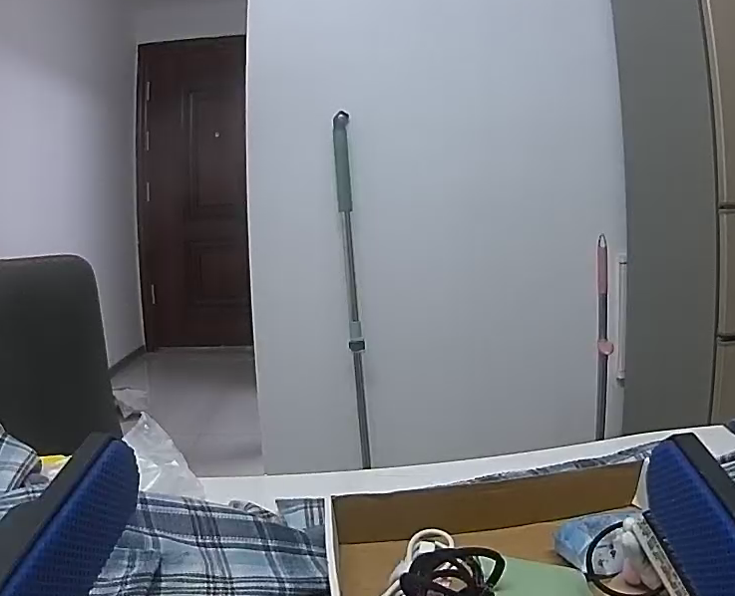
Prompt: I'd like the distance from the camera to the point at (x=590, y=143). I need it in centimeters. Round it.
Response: 146 cm

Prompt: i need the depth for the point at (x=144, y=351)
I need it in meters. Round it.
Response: 4.13 m

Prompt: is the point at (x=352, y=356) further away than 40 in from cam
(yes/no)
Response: yes

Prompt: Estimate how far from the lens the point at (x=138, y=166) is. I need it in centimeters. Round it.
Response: 403 cm

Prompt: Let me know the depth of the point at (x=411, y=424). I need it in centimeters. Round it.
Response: 153 cm

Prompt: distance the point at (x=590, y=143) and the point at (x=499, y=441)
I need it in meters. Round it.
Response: 0.81 m

